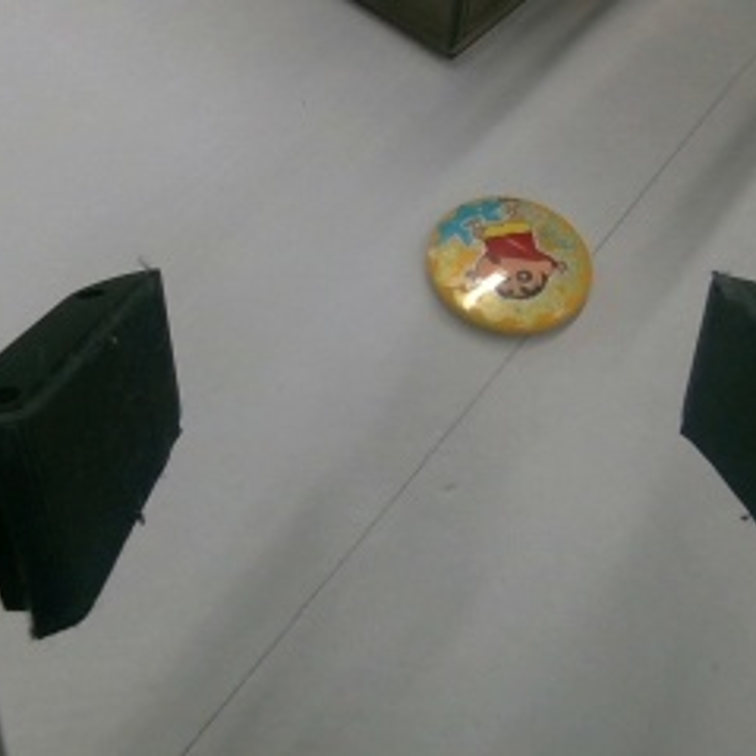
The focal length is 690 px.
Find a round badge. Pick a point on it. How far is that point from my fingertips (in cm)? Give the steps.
Where the fingertips would meet: at (417, 348), depth ≈ 10.8 cm
Round badge: at (511, 259), depth ≈ 18.1 cm
Ahead = object depth − fingertip depth = 18.1 − 10.8 = 7.3 cm
Right of the fingertips ≈ 2.8 cm
Down from the fingertips ≈ -2.7 cm
Total distance = √(ahead² + right² + down²) = √(7.3² + 2.8² + (-2.7)²) = 8.3 cm
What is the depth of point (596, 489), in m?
0.162
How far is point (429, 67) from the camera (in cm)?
21.9
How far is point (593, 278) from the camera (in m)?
0.186
